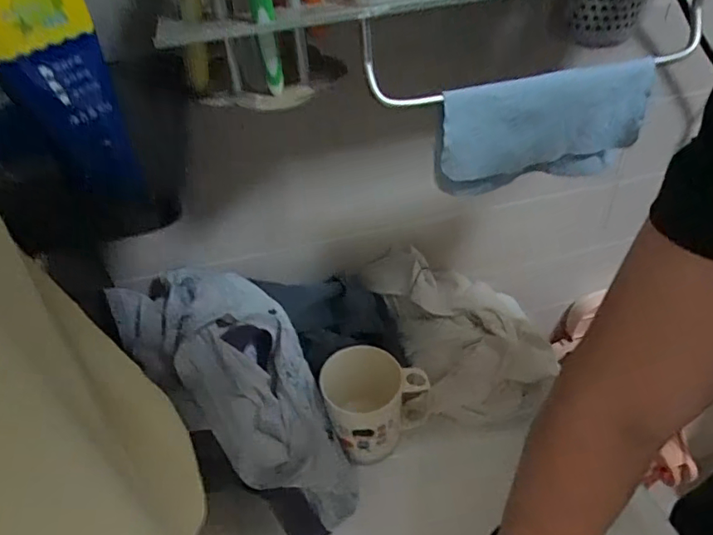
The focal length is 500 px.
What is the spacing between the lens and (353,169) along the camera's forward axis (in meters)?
0.50

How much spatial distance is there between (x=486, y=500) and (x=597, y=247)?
34.6 centimetres

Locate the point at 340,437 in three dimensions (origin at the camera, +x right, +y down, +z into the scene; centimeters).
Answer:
(-1.6, 17.0, 50.2)

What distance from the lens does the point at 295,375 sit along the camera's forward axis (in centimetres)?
48.3

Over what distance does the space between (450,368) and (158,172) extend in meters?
0.34

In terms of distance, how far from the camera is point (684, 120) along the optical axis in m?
0.55

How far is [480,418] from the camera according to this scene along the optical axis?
0.55m

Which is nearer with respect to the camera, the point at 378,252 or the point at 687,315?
the point at 687,315

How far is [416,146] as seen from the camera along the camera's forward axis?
49.8cm

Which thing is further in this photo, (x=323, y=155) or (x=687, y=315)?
(x=323, y=155)

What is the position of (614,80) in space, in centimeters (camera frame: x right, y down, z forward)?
(18.4, -13.4, 35.8)

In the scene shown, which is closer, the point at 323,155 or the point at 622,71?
the point at 622,71

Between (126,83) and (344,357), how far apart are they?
0.32 m

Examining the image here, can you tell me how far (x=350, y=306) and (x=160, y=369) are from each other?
0.689 ft

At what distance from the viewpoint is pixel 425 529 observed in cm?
55.9

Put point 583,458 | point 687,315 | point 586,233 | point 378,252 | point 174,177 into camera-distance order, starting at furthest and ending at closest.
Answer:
1. point 586,233
2. point 378,252
3. point 174,177
4. point 583,458
5. point 687,315

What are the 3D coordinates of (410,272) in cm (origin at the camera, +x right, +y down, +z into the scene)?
(6.3, 0.6, 58.1)

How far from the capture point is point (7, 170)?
39.9 cm

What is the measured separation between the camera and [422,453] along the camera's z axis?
0.55m

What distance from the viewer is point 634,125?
1.219ft

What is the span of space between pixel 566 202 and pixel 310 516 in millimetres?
452

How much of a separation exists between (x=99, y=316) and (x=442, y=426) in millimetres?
368

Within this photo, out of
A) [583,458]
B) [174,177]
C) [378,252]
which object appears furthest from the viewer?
[378,252]
